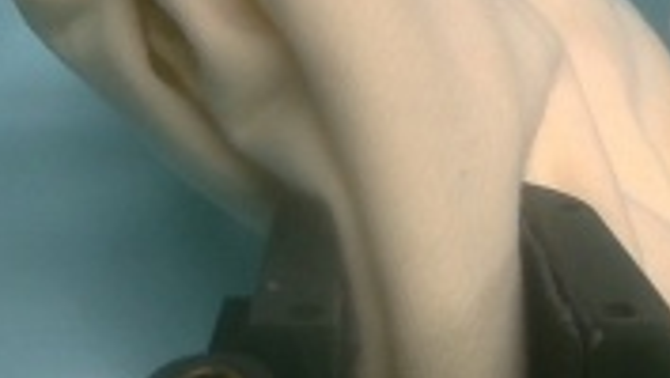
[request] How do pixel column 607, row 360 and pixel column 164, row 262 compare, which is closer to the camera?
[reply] pixel column 607, row 360
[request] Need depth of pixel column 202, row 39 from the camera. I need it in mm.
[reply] 97
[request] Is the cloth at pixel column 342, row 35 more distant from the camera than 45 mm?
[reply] yep
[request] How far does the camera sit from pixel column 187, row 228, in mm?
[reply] 176
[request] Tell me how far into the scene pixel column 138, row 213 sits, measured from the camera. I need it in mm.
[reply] 175
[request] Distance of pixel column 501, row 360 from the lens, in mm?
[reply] 86
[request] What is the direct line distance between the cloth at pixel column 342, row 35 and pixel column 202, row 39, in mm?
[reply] 17
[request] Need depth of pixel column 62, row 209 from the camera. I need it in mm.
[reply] 171
